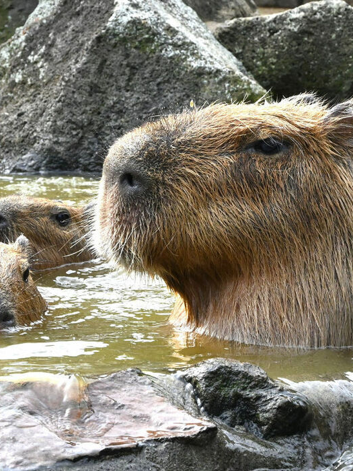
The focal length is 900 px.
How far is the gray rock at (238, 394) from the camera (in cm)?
255.1
